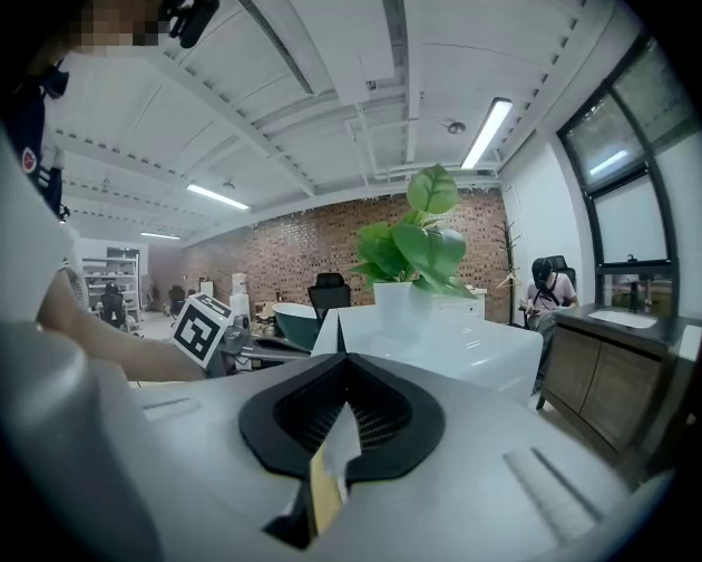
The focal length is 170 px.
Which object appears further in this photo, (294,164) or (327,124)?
(294,164)

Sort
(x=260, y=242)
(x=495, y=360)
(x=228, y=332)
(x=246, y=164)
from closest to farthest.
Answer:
(x=495, y=360) → (x=228, y=332) → (x=246, y=164) → (x=260, y=242)

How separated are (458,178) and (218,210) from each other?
5.058m

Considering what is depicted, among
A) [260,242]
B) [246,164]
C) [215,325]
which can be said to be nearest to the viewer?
[215,325]

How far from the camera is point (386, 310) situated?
0.819 ft

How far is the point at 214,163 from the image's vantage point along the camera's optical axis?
178.7 cm

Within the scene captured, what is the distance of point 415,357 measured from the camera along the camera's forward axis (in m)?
0.184

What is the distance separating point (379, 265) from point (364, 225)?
8.791 feet

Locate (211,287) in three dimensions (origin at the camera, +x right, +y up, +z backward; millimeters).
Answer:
(-3584, -179, -3592)

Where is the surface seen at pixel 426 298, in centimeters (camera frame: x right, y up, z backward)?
(10.7, -2.5, -22.7)

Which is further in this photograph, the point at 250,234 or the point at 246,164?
the point at 250,234

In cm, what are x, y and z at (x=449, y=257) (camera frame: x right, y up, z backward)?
(7.6, 1.8, -11.9)

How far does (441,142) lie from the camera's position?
5.776 feet

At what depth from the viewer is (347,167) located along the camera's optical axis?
2459mm

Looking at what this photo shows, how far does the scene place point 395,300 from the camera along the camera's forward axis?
235 mm

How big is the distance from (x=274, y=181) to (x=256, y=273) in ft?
6.390

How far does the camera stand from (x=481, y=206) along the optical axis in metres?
2.228

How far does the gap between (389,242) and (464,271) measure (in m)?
2.721

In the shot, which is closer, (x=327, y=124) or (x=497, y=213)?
(x=327, y=124)

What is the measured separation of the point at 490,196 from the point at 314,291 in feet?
10.436

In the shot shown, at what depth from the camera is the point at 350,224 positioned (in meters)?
2.829

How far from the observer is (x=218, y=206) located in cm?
308.7

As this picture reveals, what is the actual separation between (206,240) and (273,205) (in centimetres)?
269.9
